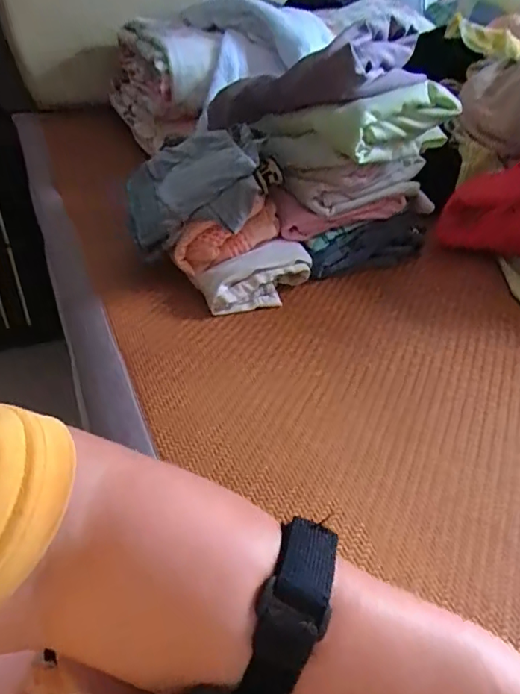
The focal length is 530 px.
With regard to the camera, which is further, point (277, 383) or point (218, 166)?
point (218, 166)

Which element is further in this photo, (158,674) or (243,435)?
(243,435)

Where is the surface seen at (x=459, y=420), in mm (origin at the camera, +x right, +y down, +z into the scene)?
(167, 62, 441)

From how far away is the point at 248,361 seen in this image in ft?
1.612

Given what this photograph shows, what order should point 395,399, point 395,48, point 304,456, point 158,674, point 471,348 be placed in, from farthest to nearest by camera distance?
point 395,48 > point 471,348 > point 395,399 > point 304,456 > point 158,674

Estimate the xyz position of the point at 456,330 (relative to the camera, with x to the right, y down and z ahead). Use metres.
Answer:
(0.200, -0.017, 0.535)

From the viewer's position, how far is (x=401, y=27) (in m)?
0.576

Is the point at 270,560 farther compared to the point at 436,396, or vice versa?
the point at 436,396

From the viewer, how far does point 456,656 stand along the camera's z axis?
20.1 cm

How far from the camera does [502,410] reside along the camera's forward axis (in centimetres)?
45.3

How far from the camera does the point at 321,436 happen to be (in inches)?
16.75

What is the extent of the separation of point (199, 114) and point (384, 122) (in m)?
0.334

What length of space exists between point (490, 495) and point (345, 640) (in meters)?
0.234

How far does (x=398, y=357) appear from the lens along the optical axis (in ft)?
1.657

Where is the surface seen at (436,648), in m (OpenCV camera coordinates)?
(0.067, 0.116, 0.201)

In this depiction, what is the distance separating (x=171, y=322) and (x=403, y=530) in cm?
30.5

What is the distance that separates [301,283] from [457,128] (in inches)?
15.31

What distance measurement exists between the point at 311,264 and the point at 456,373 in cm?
19.9

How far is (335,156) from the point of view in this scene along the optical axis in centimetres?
56.6

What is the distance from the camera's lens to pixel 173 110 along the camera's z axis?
788mm

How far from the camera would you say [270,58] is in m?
0.839

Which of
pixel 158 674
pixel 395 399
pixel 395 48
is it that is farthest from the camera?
pixel 395 48

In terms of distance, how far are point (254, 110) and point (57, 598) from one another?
1.810 feet
